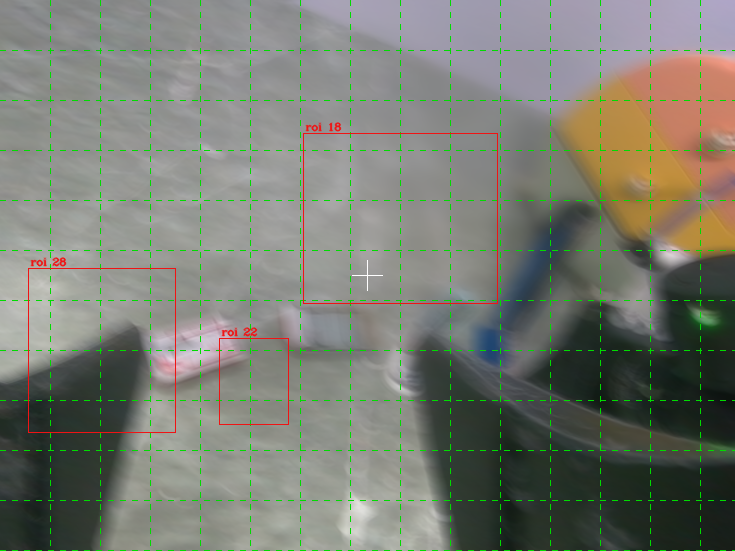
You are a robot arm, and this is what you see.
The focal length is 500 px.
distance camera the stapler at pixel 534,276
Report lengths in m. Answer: 0.479
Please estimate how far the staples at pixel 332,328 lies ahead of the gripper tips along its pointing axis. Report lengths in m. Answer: 0.173
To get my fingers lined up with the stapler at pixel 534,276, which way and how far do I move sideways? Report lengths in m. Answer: right: 0.233
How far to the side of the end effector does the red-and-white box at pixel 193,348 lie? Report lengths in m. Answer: left: 0.079
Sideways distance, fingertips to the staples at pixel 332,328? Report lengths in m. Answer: right: 0.036
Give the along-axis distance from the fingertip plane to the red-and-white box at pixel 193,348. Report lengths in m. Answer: 0.125
